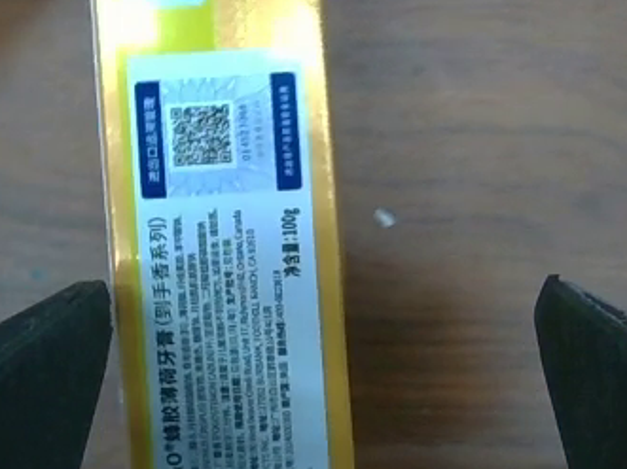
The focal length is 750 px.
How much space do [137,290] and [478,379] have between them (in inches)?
3.58

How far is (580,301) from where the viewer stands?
0.130 m

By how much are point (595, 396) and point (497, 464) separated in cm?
8.1

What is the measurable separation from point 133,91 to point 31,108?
0.182 feet

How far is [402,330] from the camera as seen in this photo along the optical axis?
0.192m

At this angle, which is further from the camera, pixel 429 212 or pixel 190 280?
pixel 429 212

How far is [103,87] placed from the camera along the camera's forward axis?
15.2 cm

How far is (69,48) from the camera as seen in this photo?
0.630 feet

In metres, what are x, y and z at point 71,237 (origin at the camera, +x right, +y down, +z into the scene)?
(-0.063, 0.001, 0.194)

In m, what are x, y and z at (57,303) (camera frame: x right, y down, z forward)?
(-0.045, 0.012, 0.132)

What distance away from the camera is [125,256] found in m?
0.154

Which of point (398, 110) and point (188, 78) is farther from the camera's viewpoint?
point (398, 110)

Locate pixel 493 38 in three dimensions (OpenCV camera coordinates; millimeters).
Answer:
(46, -50, 187)

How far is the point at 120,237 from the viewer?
6.04 inches

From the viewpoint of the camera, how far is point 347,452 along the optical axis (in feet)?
0.506

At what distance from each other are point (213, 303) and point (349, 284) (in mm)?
49

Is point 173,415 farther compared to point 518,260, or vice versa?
point 518,260

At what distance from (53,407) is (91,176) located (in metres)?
0.085

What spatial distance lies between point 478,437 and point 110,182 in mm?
112

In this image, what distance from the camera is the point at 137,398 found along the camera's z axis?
0.155 meters

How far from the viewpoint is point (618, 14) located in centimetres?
18.6
